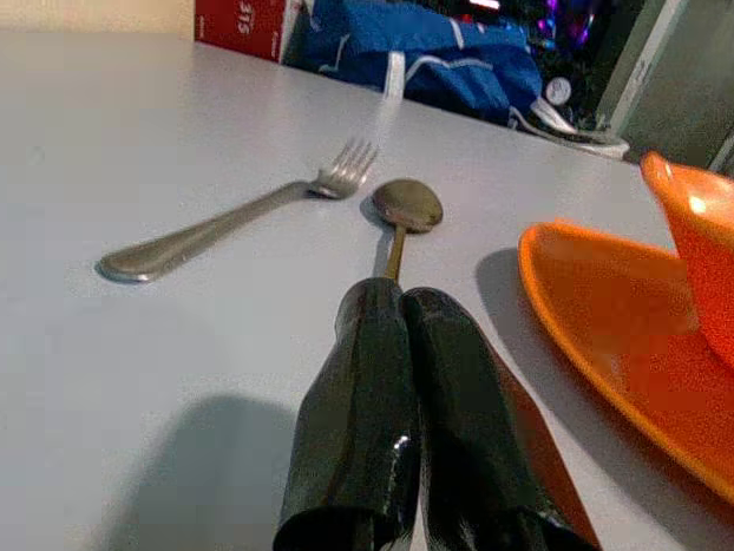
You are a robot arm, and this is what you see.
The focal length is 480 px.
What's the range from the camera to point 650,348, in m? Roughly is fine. Its depth is about 0.19m.
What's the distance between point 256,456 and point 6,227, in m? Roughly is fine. Looks like 0.13m.
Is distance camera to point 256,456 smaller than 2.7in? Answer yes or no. No
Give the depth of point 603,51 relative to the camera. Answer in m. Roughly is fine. About 1.06m from the camera.
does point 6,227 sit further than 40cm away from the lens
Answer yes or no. No
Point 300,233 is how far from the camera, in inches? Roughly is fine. About 9in.
